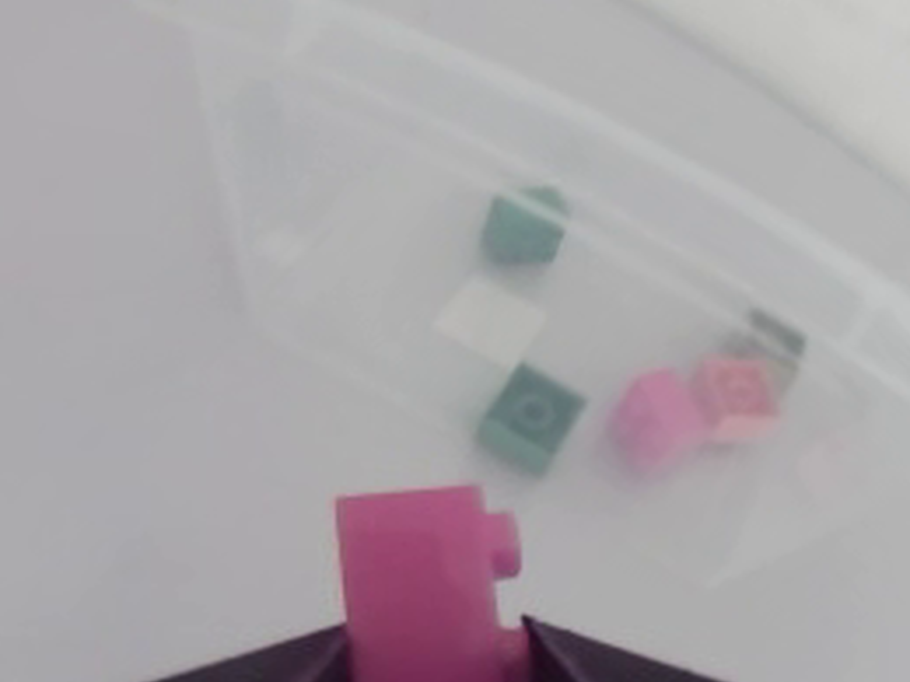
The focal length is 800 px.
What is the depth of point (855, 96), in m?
0.267
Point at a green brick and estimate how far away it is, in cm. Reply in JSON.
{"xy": [530, 229], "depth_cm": 19.8}
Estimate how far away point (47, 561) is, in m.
0.261
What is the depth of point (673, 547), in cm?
30.0
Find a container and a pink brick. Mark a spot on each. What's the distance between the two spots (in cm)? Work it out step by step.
Container: at (285, 194), depth ≈ 23.9 cm
Pink brick: at (428, 613), depth ≈ 9.6 cm
Gap in the image plane ≈ 10.9 cm
Depth gap = 23.9 − 9.6 = 14.3 cm
Straight-line distance = √(gap in the image plane² + depth gap²) = √(10.9² + 14.3²) = 18.0 cm
